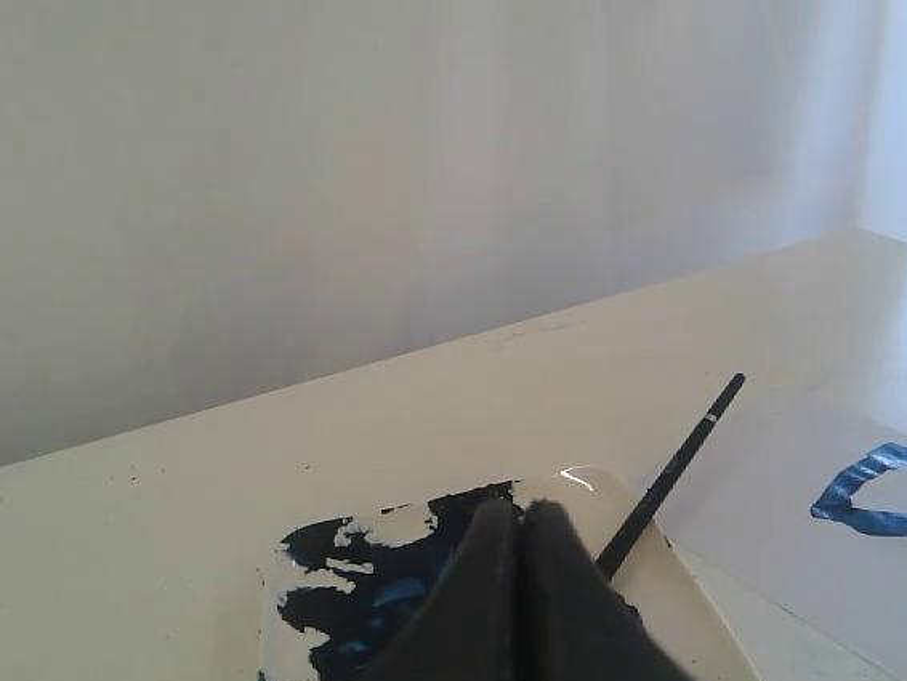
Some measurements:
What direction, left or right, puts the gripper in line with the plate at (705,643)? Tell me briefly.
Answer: From what I can see, right.
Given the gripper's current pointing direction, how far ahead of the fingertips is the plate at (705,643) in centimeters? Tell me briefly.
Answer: 23.2 centimetres along the approach axis.
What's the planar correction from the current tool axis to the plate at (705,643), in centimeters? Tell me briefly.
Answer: The gripper should go 9.9 centimetres right and 21.6 centimetres down.
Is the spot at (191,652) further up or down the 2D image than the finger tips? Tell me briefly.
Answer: In the 2D image, the spot at (191,652) appears further down.
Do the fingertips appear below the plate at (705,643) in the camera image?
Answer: No.
